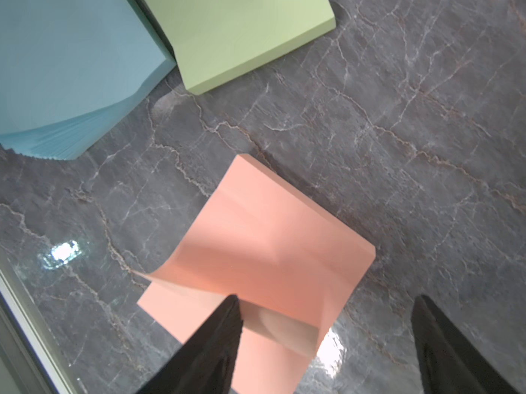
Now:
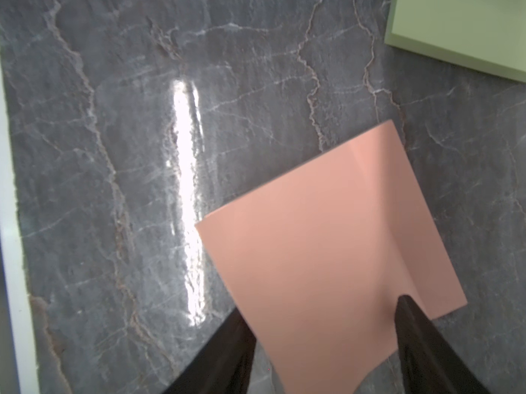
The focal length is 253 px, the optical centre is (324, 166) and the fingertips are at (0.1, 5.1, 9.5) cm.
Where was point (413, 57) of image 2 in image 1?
[226, 86]
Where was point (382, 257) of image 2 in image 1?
[281, 249]
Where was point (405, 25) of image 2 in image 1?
[197, 74]
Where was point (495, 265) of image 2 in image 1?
[392, 189]
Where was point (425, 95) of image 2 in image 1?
[251, 104]
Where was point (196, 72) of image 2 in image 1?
[106, 200]
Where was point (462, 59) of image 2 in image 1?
[254, 63]
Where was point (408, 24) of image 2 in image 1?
[198, 71]
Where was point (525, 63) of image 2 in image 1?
[293, 30]
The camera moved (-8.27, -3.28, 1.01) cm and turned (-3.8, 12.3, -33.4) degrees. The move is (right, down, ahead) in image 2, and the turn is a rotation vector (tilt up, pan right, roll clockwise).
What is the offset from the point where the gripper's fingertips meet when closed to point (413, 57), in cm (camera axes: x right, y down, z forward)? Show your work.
In image 1: (226, 86)
Lens distortion: small
Corrected for the turn = (226, 86) rotated by (3.8, -12.3, 33.4) degrees = (232, -3)
Parallax in x = 232 - 413 = -181 px
Pixels from centre = 232 - 324 = -92 px
Depth = (focal length * move right - pixels from centre * move ahead) / parallax = (253 * (-8.27) - (-92) * 1.01) / (-181) = (-2092.31 - (-92.92)) / (-181) = -1999.39 / (-181) = 11.0 cm
Right of the camera ~ 3.9 cm
Down from the camera ~ -4.4 cm
From the fingertips = (right, down, depth) - fingertips = (3.9, -4.4, 11.0) - (0.1, 5.1, 9.5) = (3.8, -9.5, 1.5) cm
Would closing now pinch that exact spot? no
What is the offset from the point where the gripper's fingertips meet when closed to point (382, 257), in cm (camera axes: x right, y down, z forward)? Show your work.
In image 1: (281, 249)
Lens distortion: small
Corrected for the turn = (281, 249) rotated by (3.8, -12.3, 33.4) degrees = (189, 182)
Parallax in x = 189 - 382 = -193 px
Pixels from centre = 189 - 324 = -135 px
Depth = (focal length * move right - pixels from centre * move ahead) / parallax = (253 * (-8.27) - (-135) * 1.01) / (-193) = (-2092.31 - (-136.35)) / (-193) = -1955.96 / (-193) = 10.1 cm
Right of the camera ~ 2.3 cm
Down from the camera ~ 3.4 cm
From the fingertips = (right, down, depth) - fingertips = (2.3, 3.4, 10.1) - (0.1, 5.1, 9.5) = (2.2, -1.7, 0.6) cm
Would closing now pinch that exact spot? maybe
